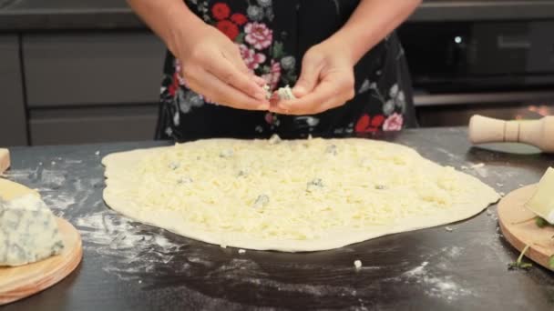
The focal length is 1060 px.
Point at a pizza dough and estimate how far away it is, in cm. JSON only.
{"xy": [288, 191], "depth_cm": 127.9}
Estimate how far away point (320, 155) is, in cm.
141.0
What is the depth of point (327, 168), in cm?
135.1
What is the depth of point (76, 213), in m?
1.232
